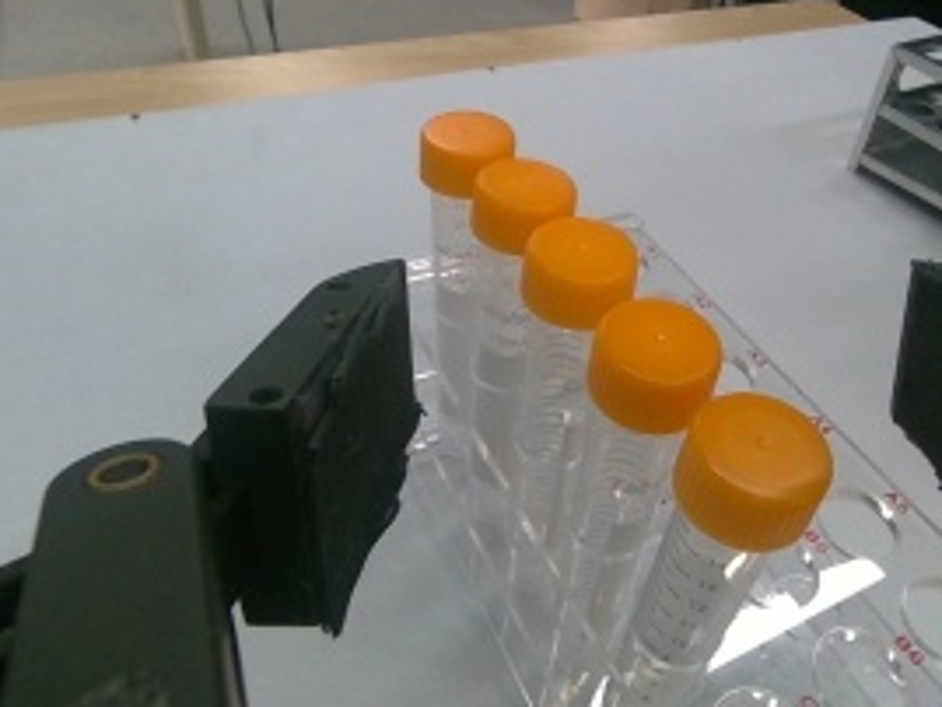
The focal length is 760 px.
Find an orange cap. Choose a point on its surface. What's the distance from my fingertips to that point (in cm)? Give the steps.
Where the fingertips would meet: pixel (645, 315), depth: about 11.2 cm
Orange cap: pixel (754, 467), depth: about 10.3 cm
Ahead = object depth - fingertip depth = 10.3 - 11.2 = -0.9 cm
Right of the fingertips: about 1.4 cm
Down from the fingertips: about 2.0 cm
Straight-line distance = sqrt(ahead^2 + right^2 + down^2) = sqrt((-0.9)^2 + 1.4^2 + 2.0^2) = 2.6 cm
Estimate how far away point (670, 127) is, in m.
0.439
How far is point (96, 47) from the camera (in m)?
1.930
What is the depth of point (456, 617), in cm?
20.5
